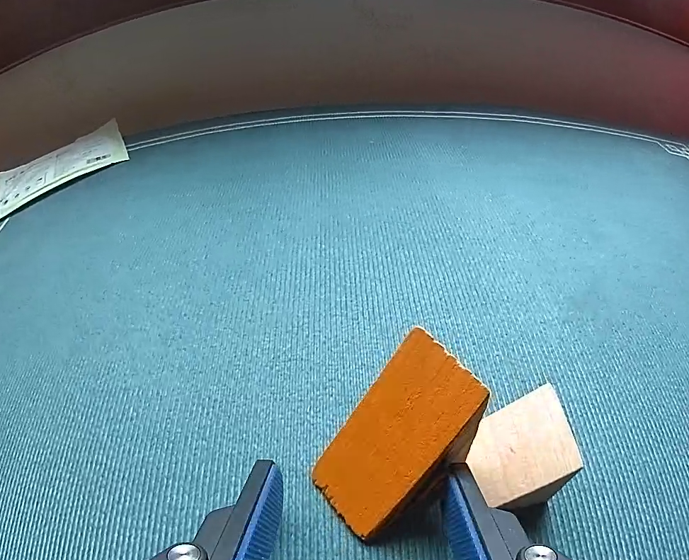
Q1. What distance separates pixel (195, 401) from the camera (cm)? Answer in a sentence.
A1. Pixel (195, 401) sits about 15.2 cm away.

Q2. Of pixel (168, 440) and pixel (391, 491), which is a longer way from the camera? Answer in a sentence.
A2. Pixel (168, 440) is the more distant one.

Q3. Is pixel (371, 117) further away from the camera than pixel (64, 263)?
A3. yep

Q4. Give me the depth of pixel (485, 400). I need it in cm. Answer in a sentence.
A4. I'd say 10.0 cm.

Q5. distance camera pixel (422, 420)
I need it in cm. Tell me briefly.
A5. Roughly 10.9 cm.

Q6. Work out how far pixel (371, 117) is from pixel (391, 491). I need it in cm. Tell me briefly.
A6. About 31.9 cm apart.

